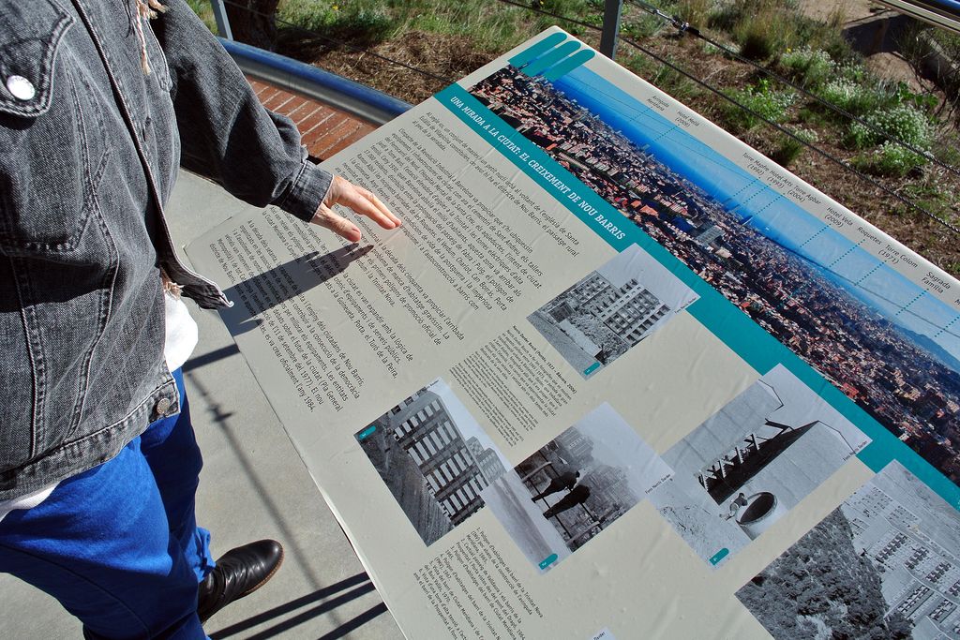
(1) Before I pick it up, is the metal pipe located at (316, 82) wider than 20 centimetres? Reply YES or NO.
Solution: NO
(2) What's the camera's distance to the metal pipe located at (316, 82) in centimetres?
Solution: 280
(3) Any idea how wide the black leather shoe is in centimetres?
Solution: 9
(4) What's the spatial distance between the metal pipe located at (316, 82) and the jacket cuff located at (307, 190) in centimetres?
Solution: 109
